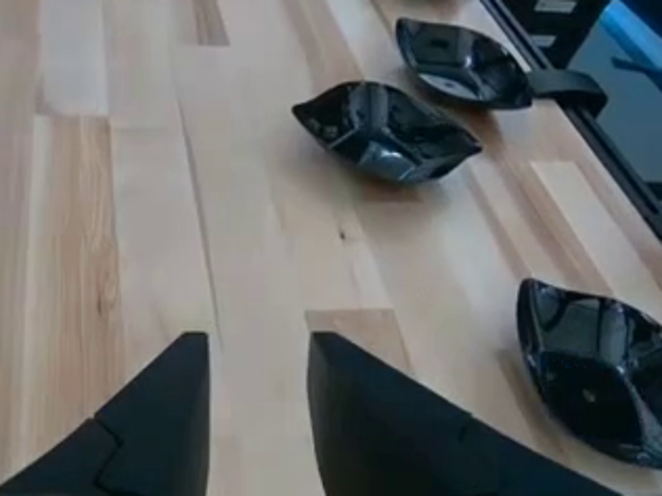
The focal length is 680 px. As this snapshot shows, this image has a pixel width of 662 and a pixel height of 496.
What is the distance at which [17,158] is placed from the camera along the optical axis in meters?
0.343

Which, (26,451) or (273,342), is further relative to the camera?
(273,342)

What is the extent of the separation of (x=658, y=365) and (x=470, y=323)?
81 millimetres

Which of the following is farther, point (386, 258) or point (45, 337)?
point (386, 258)

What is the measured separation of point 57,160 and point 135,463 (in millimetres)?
323

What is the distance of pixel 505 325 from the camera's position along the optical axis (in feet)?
1.170

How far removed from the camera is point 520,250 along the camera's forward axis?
397mm

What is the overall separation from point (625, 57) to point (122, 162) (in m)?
2.402

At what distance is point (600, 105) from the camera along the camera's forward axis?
0.527m

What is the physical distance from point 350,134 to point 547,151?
14.6 centimetres

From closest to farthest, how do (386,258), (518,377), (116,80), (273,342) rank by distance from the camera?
(273,342) < (518,377) < (386,258) < (116,80)

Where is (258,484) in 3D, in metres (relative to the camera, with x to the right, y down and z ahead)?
(-0.029, 0.093, 0.265)

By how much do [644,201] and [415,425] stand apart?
42.3 centimetres

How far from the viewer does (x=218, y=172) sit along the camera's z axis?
1.235 feet

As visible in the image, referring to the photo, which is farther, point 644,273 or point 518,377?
point 644,273

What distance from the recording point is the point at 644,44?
246.4 centimetres

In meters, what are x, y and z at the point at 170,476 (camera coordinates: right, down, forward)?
(-0.015, 0.021, 0.062)

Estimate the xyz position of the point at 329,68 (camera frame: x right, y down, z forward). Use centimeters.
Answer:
(-0.2, -12.4, 47.4)

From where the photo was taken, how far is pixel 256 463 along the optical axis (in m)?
0.270

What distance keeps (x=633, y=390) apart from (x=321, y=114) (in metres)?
0.209

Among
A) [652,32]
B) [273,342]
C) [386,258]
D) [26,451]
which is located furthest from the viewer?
[652,32]

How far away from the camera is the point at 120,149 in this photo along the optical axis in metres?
0.367

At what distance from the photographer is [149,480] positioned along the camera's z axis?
0.059 metres
